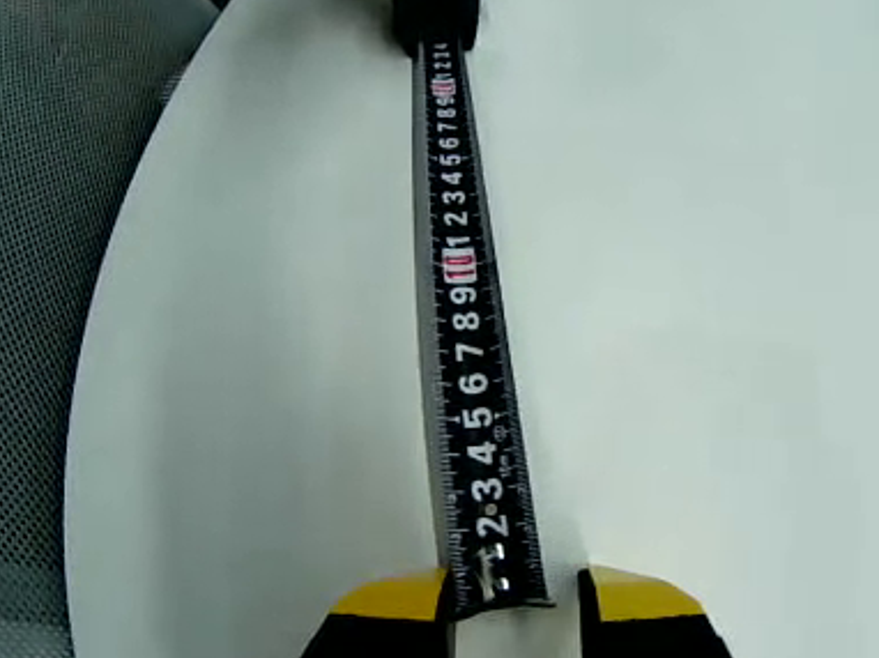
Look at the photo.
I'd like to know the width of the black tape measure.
2.5 centimeters.
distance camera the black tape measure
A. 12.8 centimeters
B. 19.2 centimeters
A.
